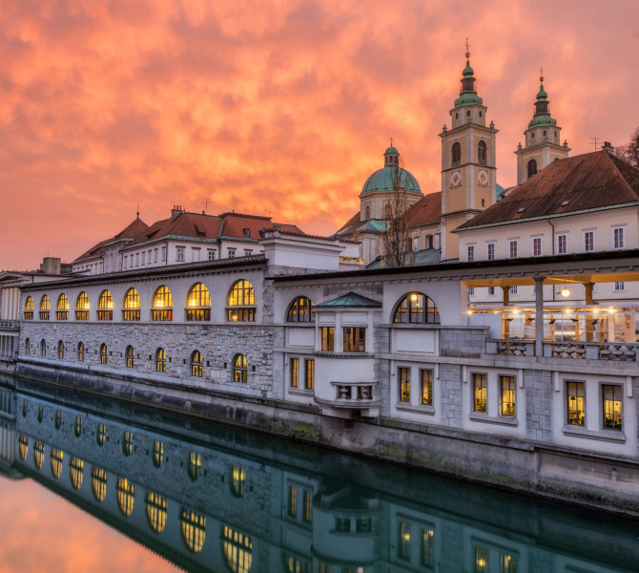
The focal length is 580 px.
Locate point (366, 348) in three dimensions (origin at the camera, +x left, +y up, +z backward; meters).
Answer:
(-2.09, -2.72, -25.83)

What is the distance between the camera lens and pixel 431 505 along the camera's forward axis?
20.9 metres

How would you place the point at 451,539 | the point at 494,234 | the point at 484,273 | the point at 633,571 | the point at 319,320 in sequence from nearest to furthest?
the point at 633,571
the point at 451,539
the point at 484,273
the point at 319,320
the point at 494,234

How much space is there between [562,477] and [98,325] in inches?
1522

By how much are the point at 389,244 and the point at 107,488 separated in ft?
133

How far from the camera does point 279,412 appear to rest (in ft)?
99.5

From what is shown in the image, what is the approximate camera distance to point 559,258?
20.2 meters

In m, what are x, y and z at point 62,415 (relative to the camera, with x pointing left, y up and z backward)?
(17.28, -8.69, -39.22)

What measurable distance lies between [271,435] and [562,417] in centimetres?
1555

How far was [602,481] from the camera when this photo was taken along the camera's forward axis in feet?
61.6

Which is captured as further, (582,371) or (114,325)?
(114,325)

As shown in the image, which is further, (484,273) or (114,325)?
(114,325)

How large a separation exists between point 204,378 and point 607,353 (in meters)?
23.8

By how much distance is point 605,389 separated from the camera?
19.2 meters

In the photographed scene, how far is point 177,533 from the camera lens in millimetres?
20406

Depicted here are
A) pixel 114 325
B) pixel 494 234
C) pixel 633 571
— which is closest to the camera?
pixel 633 571

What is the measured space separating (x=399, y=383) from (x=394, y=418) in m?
1.52

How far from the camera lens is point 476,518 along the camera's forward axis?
1958 cm

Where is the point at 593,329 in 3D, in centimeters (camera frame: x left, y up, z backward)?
(-1213, -192, -2581)

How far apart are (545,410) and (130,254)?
59892mm

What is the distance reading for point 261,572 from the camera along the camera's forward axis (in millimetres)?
17531

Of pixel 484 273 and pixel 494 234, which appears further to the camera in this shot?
pixel 494 234

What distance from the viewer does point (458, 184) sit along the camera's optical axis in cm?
7512
